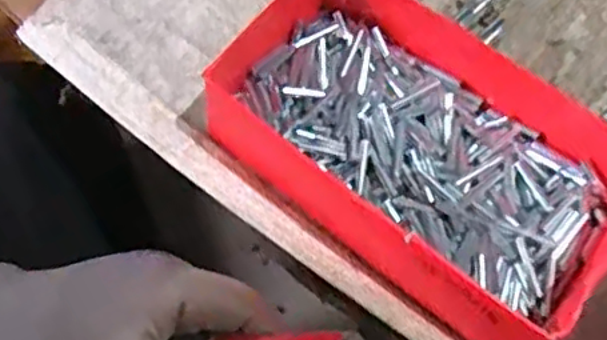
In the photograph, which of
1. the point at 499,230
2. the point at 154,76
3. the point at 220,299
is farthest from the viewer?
the point at 154,76

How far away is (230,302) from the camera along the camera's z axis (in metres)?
0.323

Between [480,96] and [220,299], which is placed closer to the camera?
[220,299]

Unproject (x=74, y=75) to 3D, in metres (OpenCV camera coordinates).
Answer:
(-0.126, -0.052, 0.398)

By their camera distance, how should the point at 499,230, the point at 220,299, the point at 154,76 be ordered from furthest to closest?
the point at 154,76
the point at 499,230
the point at 220,299

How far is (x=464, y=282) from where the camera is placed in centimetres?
32.3

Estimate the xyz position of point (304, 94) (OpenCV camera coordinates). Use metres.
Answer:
(0.001, -0.039, 0.383)

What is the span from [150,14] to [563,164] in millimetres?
239

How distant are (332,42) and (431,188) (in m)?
0.094

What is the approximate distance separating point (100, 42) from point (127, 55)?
17mm

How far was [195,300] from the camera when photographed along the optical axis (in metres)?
0.321

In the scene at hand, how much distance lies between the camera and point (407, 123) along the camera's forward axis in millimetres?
379

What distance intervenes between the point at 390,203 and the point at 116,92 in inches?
6.16

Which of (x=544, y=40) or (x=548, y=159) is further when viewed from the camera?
(x=544, y=40)

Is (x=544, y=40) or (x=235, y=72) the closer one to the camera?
(x=235, y=72)

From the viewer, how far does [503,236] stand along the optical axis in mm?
361

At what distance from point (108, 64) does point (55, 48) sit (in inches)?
1.31

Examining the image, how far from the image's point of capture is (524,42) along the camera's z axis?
1.398 ft

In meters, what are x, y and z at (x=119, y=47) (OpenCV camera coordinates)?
(-0.105, -0.070, 0.414)

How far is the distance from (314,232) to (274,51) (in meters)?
0.098

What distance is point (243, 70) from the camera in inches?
14.91

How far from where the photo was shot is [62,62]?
0.400 meters

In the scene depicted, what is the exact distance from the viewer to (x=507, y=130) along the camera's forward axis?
383mm
